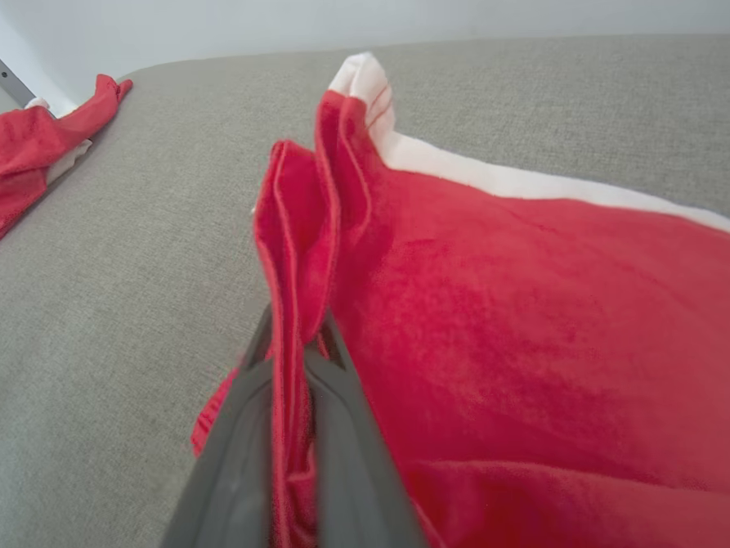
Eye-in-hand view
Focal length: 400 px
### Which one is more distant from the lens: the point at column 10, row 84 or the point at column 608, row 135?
The point at column 10, row 84

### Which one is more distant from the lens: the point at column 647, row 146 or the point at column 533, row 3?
The point at column 533, row 3

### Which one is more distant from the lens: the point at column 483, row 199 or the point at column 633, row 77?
The point at column 633, row 77

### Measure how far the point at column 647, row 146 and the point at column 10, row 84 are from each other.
123.3cm

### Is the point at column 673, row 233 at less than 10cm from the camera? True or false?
False

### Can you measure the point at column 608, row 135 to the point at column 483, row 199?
7.8cm

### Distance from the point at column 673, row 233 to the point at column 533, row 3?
36.9cm

